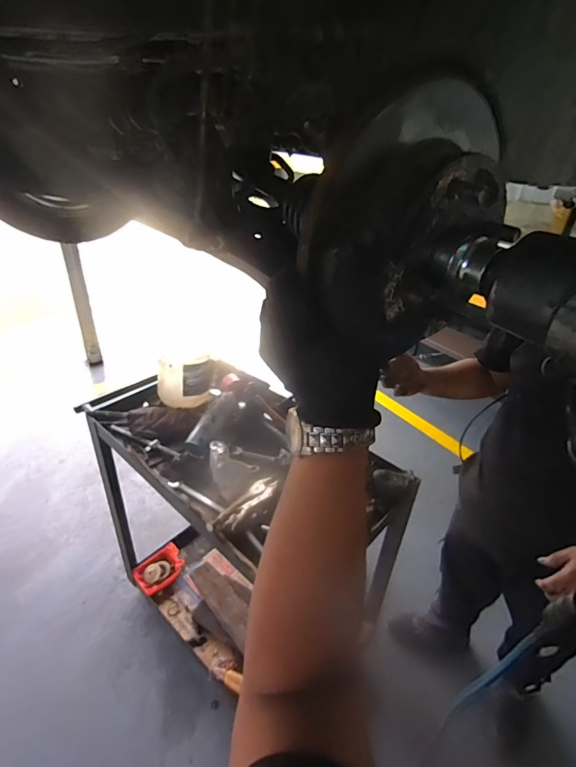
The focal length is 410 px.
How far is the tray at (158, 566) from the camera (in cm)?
158.0
